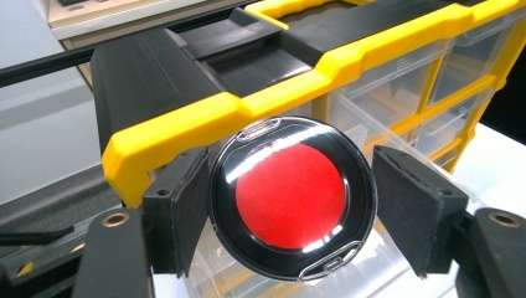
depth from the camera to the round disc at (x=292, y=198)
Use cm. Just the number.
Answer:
8.2
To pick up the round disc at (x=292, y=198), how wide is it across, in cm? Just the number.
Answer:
5.1
